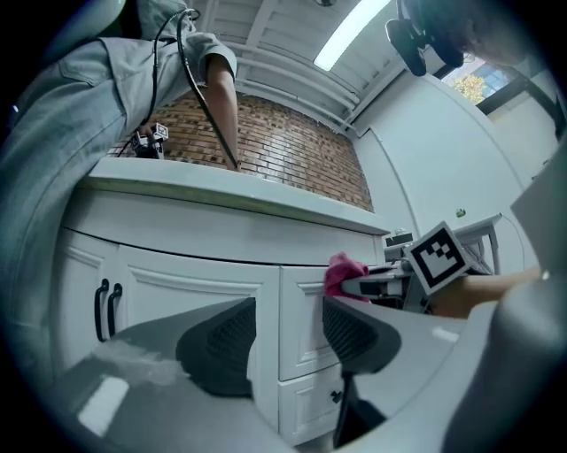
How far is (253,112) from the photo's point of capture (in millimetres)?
1067

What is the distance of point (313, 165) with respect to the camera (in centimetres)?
113.8

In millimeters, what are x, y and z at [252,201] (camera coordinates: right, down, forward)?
(-55, -43, 214)

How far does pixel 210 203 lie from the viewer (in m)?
0.213

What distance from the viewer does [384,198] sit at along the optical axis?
1.257m

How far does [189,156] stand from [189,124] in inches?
14.76

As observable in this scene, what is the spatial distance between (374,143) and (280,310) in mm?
2077

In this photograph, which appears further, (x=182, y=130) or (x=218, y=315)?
(x=182, y=130)

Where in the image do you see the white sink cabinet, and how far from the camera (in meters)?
[191,283], 0.171 meters

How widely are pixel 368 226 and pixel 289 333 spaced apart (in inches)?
11.87

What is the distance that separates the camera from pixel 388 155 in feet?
3.981

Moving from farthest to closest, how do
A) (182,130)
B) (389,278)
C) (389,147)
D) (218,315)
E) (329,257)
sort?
(389,147) > (182,130) > (329,257) > (389,278) > (218,315)

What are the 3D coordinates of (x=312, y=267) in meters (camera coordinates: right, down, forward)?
(0.052, 0.079, 0.251)

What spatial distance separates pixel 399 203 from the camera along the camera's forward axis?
1104 millimetres

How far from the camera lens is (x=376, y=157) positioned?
137.2 centimetres

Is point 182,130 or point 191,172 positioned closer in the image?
point 191,172

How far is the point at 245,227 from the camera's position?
230 mm

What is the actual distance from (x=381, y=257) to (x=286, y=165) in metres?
0.921
